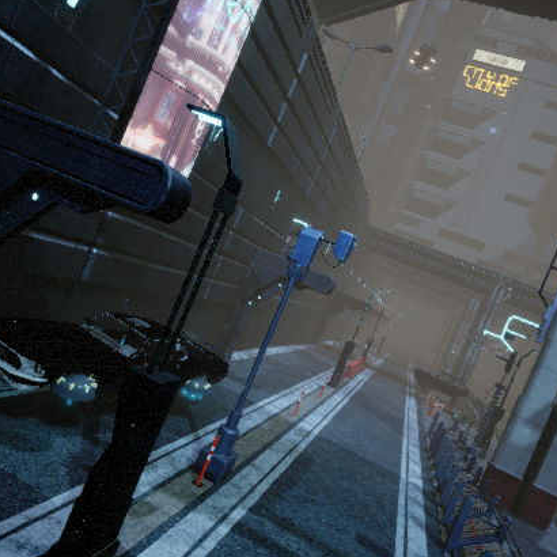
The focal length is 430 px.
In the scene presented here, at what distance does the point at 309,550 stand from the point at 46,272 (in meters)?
7.39

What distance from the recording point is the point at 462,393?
2885cm

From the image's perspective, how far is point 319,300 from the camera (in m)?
33.1

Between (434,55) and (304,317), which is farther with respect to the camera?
(434,55)

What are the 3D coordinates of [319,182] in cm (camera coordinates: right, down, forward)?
(222, -488, 2254)

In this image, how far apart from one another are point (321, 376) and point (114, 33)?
18483 mm

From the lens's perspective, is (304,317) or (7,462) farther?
(304,317)

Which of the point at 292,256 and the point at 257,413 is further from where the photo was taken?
the point at 257,413

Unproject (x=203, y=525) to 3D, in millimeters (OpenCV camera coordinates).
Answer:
(-1190, 3981, 6925)

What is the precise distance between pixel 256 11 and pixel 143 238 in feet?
22.7

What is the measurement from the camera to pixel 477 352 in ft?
124

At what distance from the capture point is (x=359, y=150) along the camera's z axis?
7691 cm

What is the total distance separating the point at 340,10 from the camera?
2290 cm

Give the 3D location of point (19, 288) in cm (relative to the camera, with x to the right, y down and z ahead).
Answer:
(-513, 23, 913)

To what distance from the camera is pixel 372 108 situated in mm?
77085

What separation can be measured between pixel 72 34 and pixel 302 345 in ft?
88.0

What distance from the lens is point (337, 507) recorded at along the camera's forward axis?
9.21m

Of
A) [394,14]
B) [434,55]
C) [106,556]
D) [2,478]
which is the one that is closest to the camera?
[106,556]

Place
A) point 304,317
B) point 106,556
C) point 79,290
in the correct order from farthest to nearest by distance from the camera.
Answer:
point 304,317 > point 79,290 > point 106,556

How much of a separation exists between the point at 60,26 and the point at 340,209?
21733 mm

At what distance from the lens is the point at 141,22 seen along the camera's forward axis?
939 centimetres

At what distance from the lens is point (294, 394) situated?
17337 millimetres

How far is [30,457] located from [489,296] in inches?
1527
